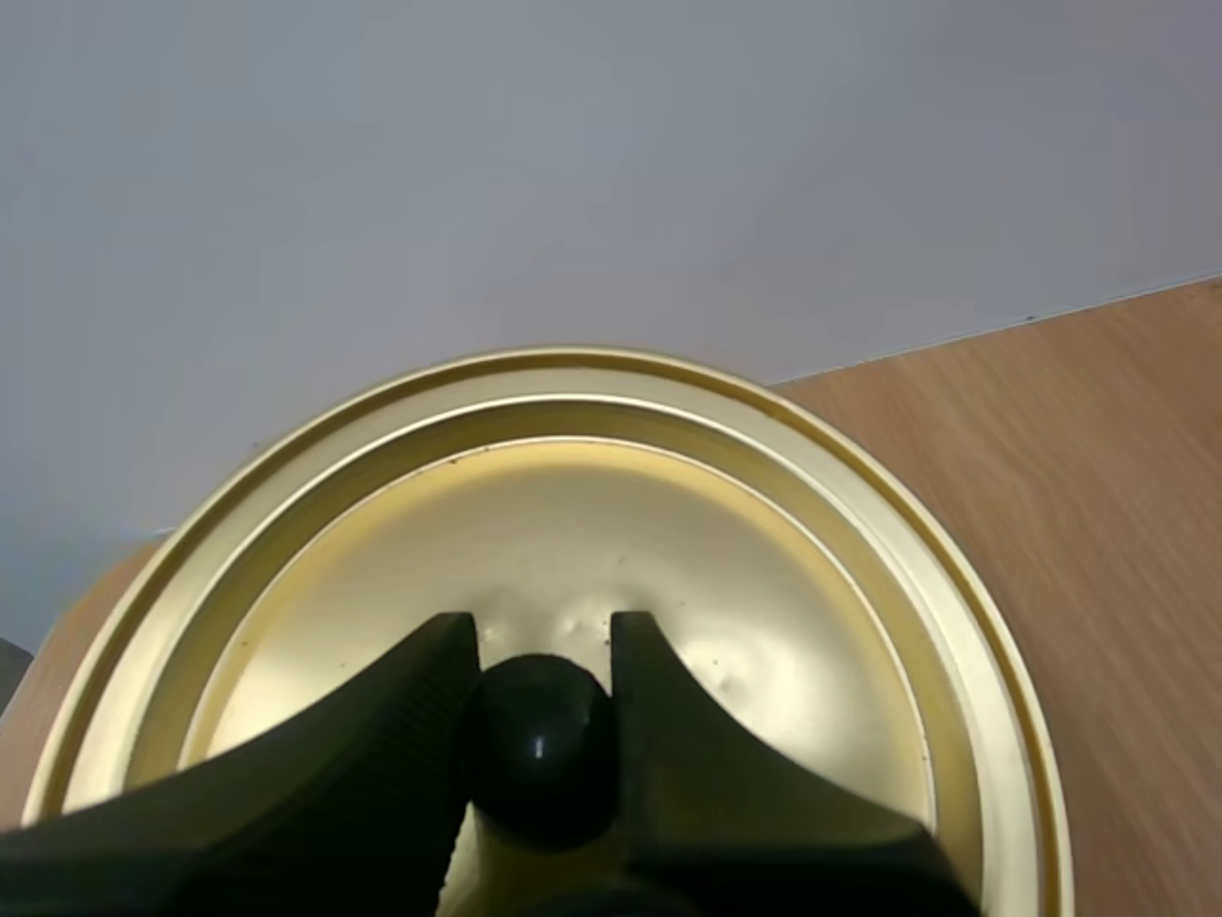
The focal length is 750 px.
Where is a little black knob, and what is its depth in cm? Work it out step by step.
Position in the image: (545, 755)
Opposite edges: (541, 654), (541, 849)
Size in the image = 849 - 654 = 195 px
Physical size ~ 2.8 cm
Depth = focal length * physical size / size in the image = 750 * 2.8 / 195 = 10.8 cm
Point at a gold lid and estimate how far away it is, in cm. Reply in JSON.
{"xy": [575, 518], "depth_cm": 16.0}
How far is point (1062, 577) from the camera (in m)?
0.243
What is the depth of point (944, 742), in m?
0.129
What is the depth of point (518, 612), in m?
0.151
